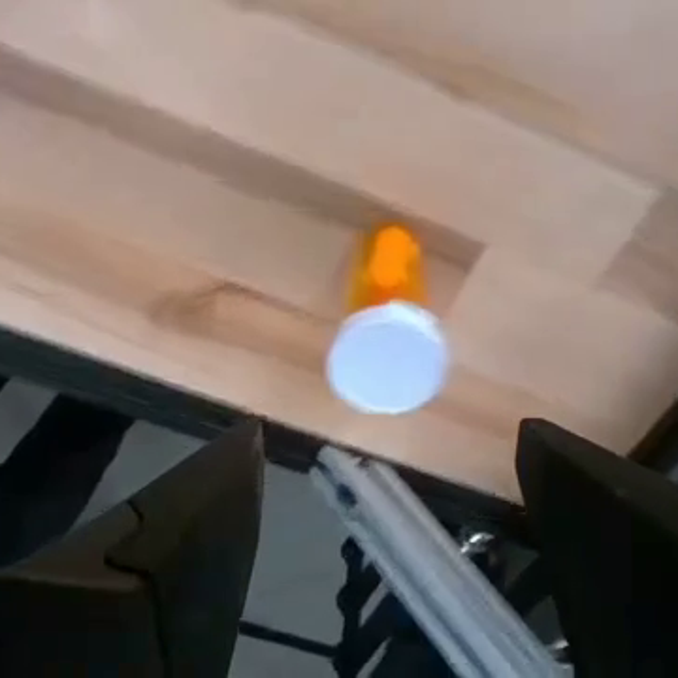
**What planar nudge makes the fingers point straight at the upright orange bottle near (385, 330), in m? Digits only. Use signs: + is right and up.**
(-0.001, 0.010)

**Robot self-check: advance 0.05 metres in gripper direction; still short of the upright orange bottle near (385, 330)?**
No

